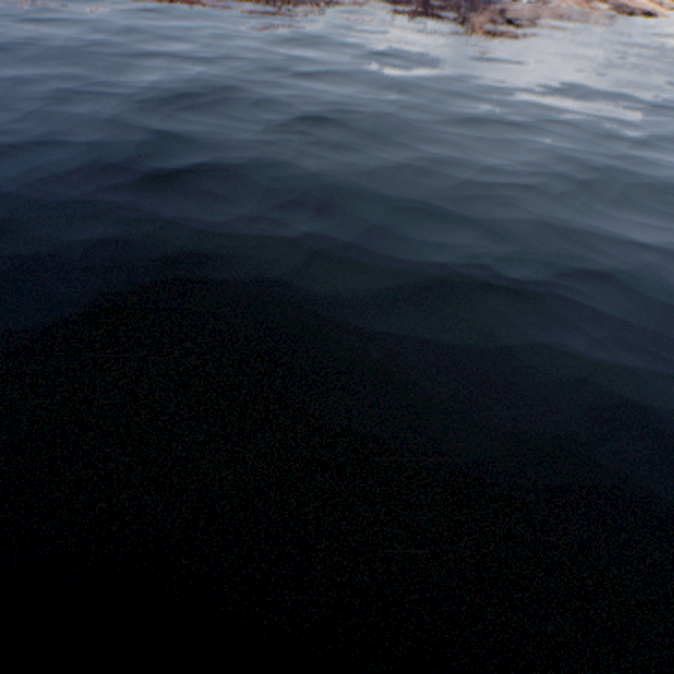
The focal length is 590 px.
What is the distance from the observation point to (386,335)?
15960 millimetres

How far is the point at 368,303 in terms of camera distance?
17.1m

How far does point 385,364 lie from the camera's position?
14.9 m

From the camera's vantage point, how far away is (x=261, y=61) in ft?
128

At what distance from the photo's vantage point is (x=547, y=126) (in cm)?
3630

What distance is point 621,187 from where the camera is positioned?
2932 centimetres

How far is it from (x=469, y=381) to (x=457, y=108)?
86.8 feet

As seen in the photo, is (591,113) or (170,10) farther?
(170,10)

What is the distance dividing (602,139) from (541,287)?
66.5ft

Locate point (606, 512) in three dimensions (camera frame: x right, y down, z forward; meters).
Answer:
(5.14, 3.44, 12.41)

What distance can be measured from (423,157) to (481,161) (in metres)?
2.86

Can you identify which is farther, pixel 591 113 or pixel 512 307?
pixel 591 113

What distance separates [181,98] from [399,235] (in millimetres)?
16003

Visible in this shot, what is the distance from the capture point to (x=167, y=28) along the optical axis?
4341 centimetres

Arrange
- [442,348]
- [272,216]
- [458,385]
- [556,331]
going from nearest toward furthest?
[458,385], [442,348], [556,331], [272,216]

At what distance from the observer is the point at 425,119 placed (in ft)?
111

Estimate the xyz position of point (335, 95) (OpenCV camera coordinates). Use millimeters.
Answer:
(-330, -14020, 34888)

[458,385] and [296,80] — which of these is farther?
[296,80]

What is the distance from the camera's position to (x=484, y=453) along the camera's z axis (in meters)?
13.1

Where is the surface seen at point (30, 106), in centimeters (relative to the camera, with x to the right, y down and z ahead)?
(-1403, -1056, 2536)

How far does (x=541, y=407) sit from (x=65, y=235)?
1391cm

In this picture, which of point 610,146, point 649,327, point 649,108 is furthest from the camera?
point 649,108

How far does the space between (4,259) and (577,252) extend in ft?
62.1
